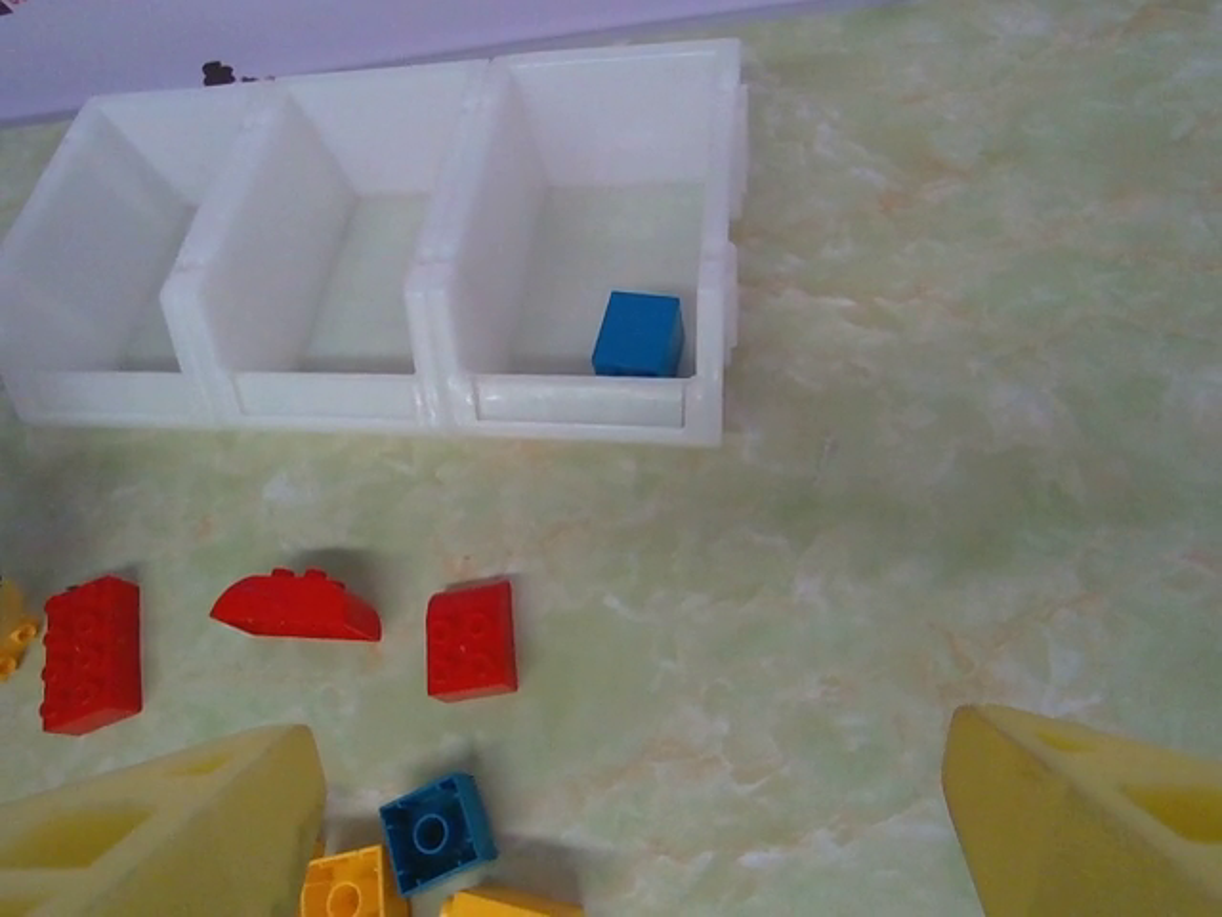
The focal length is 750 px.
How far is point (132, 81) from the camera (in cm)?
56.0
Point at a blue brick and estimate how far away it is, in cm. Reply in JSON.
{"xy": [438, 831], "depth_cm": 27.6}
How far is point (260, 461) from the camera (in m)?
0.381
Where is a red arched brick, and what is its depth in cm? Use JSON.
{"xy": [294, 608], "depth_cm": 30.6}
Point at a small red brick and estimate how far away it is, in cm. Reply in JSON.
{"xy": [470, 637], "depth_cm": 29.8}
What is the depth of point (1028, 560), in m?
0.291
